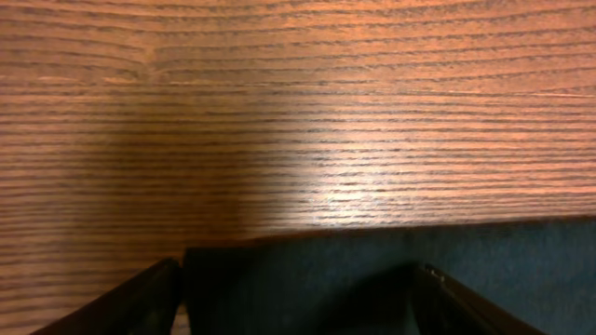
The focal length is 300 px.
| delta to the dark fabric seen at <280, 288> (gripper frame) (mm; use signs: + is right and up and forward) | -5, -9, 3 |
